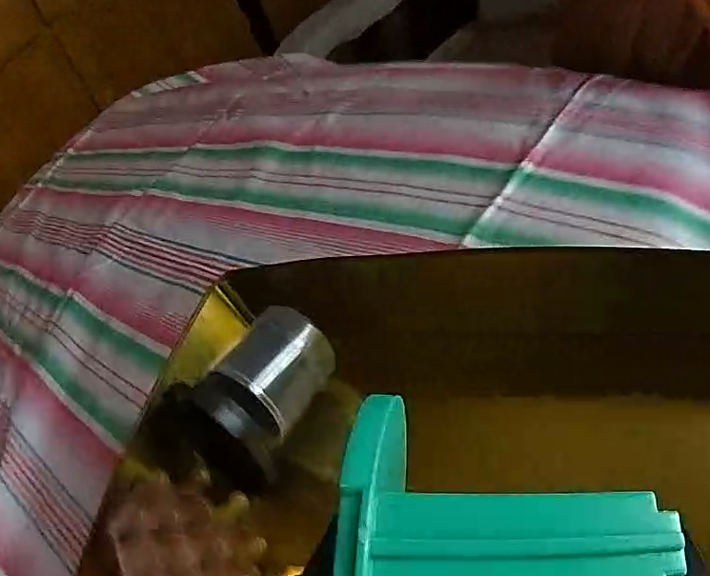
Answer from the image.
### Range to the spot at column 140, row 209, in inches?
approx. 19.3 inches

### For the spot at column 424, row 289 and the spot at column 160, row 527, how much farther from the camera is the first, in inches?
approx. 2.1 inches

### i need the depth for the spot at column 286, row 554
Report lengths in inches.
approx. 8.7 inches

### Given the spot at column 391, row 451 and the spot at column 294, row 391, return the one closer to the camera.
the spot at column 391, row 451

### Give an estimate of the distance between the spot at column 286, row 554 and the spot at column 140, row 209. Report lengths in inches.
approx. 14.1 inches

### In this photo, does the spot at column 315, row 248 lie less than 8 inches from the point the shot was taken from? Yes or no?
no

